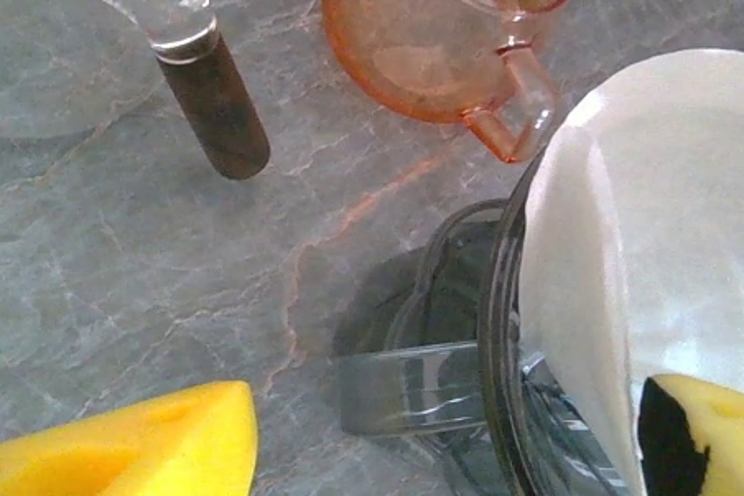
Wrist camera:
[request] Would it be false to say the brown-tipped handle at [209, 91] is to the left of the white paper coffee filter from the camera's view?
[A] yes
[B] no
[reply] B
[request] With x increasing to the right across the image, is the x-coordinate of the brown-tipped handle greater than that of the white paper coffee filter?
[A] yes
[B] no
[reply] B
